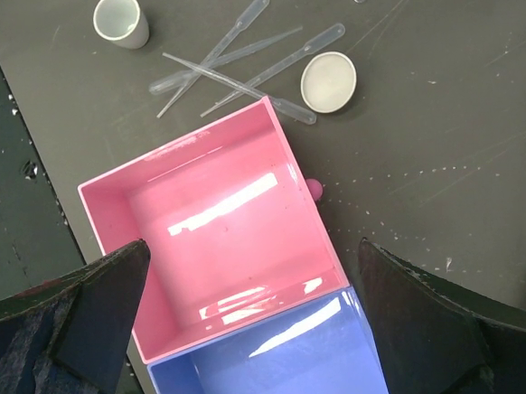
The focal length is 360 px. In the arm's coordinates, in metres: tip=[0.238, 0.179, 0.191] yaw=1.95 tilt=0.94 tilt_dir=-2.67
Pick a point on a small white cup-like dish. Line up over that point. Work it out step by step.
Small white cup-like dish: pixel (119, 20)
Spot straight below the gripper: (278, 234)
Error right in the picture: about -0.152 m
Error up in the picture: about 0.205 m
Picture right, in the arm's axes = (cos(yaw), sin(yaw)) = (cos(1.95), sin(1.95)) = (-0.370, 0.929)
Picture up, in the arm's axes = (-sin(yaw), cos(yaw)) = (-0.929, -0.370)
Move = error right * picture right + error up * picture up = -0.152 * (-0.370, 0.929) + 0.205 * (-0.929, -0.370) = (-0.134, -0.217) m
Target = tip + move = (0.238, 0.179) + (-0.134, -0.217) = (0.104, -0.038) m
Length of the move = sqrt((-0.134)^2 + (-0.217)^2) = 0.255 m
Lined up already (within 0.02 m)? 0.255 >= 0.02, so no
